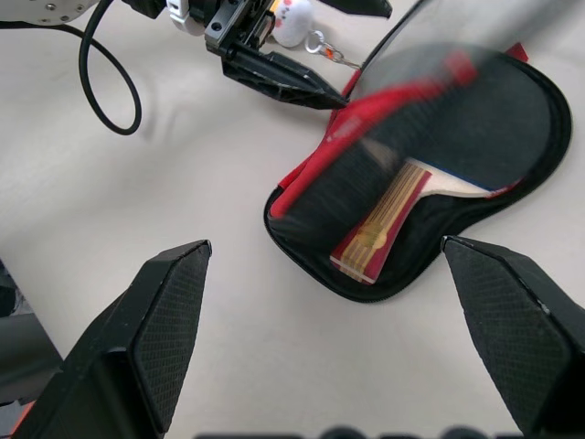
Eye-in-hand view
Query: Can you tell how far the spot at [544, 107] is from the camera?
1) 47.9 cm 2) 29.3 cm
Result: 2
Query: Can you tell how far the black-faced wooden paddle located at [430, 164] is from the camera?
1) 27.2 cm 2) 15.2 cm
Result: 1
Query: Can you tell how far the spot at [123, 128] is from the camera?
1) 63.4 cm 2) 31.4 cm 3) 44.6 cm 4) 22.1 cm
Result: 2
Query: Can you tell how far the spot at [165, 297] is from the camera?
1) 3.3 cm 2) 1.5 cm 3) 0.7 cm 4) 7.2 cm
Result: 4
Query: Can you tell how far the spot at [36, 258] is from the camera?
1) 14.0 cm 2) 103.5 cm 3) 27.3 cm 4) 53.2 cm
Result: 3
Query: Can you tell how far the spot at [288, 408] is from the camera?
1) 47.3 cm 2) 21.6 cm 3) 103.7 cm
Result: 2
